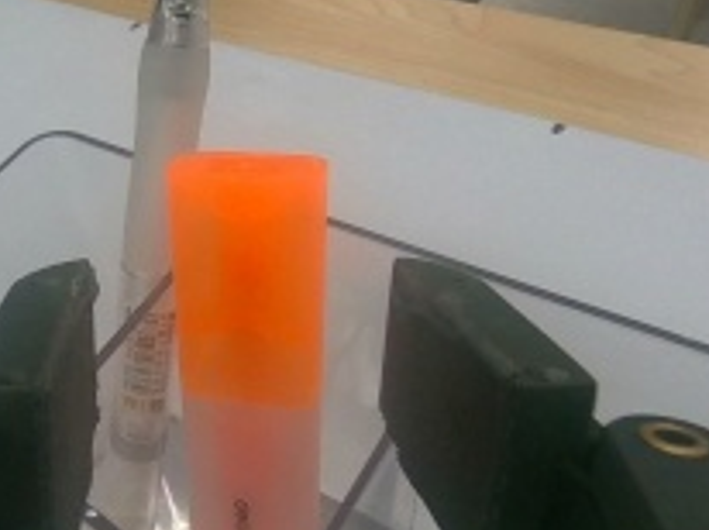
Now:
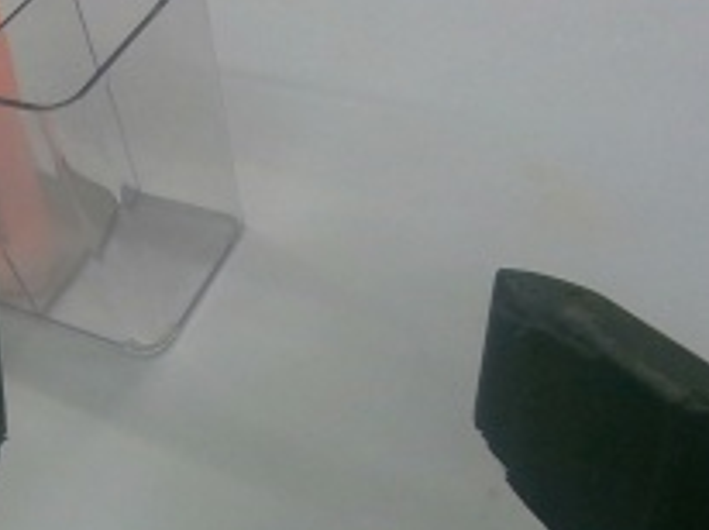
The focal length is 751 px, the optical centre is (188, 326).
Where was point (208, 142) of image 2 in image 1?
out of view
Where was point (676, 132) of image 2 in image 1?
out of view
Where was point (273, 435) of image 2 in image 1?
out of view
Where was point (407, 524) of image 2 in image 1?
out of view
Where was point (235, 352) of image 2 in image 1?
out of view
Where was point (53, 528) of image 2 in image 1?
out of view
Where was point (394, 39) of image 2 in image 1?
out of view
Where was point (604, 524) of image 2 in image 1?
on the gripper
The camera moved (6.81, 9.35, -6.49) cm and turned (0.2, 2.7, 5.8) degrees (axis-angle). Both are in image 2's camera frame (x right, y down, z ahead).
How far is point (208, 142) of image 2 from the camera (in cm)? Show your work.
Same point in image 1: out of view, so can't triangulate
Depth: about 20.1 cm
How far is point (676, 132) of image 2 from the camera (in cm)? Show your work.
Same point in image 1: out of view, so can't triangulate
Depth: about 23.1 cm
